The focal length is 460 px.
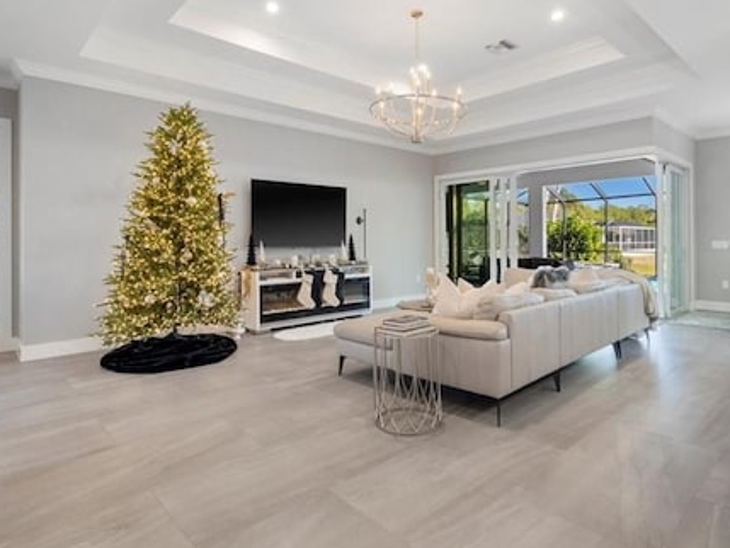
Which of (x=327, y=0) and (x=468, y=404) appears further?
(x=327, y=0)

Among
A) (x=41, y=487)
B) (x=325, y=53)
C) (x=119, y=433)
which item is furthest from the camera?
(x=325, y=53)

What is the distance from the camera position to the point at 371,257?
7788mm

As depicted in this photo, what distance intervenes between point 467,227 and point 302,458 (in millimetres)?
6669

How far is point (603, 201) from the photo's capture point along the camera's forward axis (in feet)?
30.6

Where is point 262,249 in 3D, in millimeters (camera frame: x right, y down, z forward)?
(-1379, -349, 6358)

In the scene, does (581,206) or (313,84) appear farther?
(581,206)

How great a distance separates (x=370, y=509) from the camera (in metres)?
2.11

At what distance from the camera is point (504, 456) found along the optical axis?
257 centimetres

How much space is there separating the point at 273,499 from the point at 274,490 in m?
0.07

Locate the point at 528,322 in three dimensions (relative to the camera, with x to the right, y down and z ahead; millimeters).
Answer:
(1173, 342, 3226)

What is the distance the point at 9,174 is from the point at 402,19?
4582 millimetres

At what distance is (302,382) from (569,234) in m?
7.87

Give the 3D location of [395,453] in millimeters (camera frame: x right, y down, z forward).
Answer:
(183, 1015, 2647)

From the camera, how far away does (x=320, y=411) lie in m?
3.32

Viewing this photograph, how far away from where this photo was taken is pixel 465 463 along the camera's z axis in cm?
250

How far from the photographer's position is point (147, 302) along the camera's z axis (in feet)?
15.1

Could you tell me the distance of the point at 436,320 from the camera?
11.1 feet

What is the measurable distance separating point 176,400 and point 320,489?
1.78 metres

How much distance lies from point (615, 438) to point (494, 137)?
5741 millimetres

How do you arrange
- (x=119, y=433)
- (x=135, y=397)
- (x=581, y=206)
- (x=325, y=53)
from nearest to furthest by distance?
1. (x=119, y=433)
2. (x=135, y=397)
3. (x=325, y=53)
4. (x=581, y=206)

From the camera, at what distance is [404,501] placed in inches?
85.5

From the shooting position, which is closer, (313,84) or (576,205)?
(313,84)
